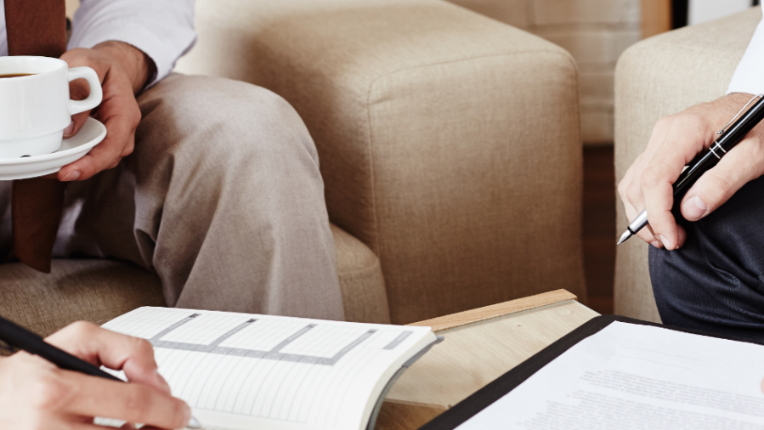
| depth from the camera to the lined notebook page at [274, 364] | 103.4cm |
